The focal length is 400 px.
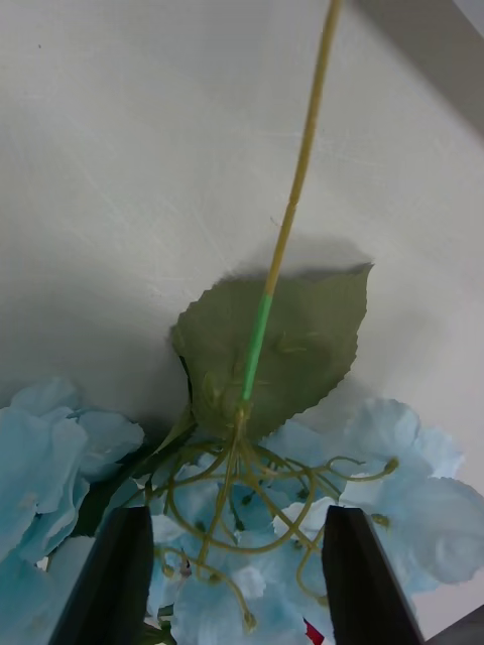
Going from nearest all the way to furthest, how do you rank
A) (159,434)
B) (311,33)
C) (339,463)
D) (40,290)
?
(311,33)
(40,290)
(339,463)
(159,434)

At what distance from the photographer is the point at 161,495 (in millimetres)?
181

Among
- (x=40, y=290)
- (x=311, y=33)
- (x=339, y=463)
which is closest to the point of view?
(x=311, y=33)

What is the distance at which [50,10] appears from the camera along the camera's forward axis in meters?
0.113

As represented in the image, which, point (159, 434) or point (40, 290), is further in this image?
point (159, 434)

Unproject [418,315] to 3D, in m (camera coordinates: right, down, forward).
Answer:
(0.086, -0.003, 0.189)

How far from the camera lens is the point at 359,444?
17.4 cm

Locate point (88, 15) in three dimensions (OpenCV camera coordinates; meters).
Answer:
(-0.045, -0.091, 0.115)

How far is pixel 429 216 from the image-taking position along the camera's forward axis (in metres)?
0.163

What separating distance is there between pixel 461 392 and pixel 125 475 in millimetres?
185

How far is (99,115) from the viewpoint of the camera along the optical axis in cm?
12.8

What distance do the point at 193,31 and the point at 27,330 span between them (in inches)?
4.97

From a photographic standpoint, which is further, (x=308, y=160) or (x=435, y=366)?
(x=435, y=366)

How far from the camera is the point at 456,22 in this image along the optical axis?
129 millimetres

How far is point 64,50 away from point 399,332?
17.3 centimetres

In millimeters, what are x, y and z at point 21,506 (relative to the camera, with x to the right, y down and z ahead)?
(-69, 58, 124)

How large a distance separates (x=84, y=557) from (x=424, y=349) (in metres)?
0.173

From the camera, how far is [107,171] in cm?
13.7

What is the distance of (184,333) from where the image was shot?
0.171m

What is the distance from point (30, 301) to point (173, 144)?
0.084 m

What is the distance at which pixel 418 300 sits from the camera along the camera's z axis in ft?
0.605

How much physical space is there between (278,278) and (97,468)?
0.117m

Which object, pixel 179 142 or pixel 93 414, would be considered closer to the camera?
pixel 179 142
